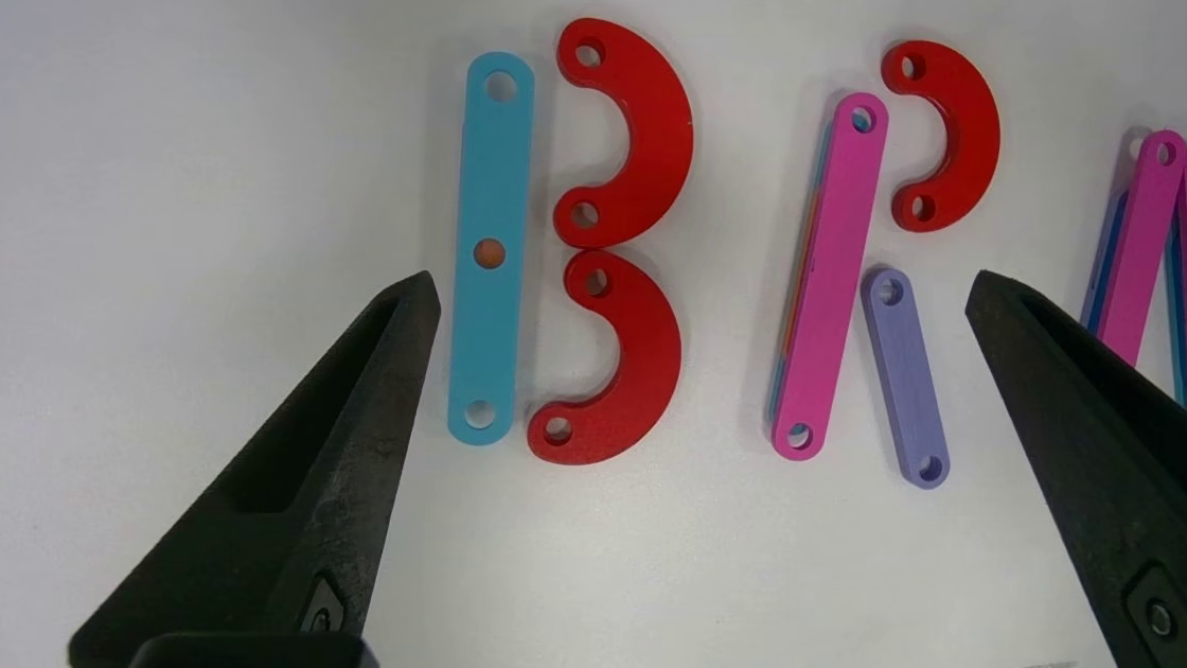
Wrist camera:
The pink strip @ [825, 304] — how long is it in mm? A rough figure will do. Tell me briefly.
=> Roughly 131 millimeters at its longest.
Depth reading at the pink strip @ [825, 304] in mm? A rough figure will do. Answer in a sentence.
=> It's about 241 millimeters away.
